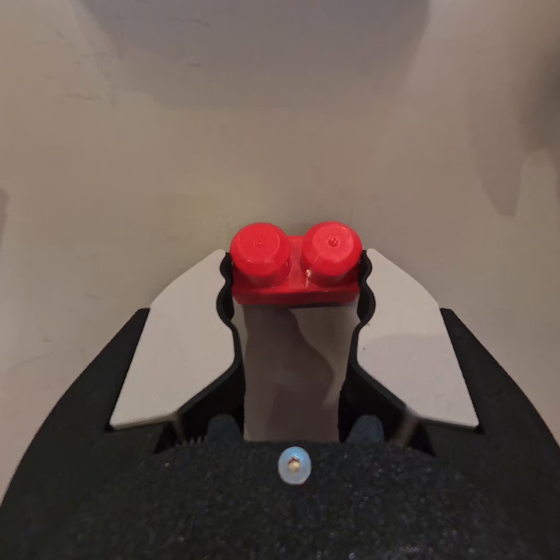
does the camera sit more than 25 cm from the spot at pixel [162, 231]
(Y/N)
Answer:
N
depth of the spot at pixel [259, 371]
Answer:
16 cm
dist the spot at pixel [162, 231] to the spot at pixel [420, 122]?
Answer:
17 cm
